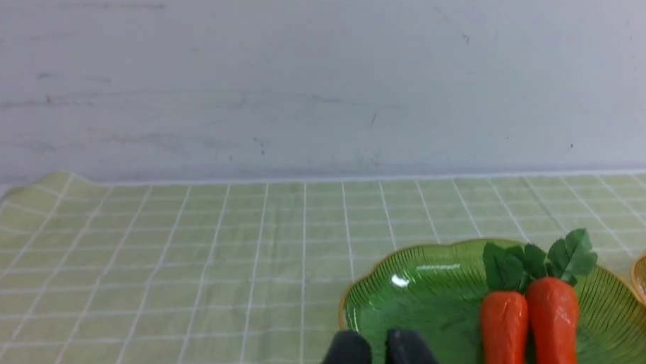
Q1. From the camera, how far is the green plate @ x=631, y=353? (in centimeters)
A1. 46.6 cm.

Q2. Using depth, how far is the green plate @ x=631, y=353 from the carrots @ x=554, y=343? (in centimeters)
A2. 6.8 cm.

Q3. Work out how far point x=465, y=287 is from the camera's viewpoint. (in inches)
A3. 22.3 in.

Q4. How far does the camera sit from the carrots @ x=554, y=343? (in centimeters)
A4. 45.1 cm.

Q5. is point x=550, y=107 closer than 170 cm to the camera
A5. Yes.

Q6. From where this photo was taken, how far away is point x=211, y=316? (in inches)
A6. 21.9 in.

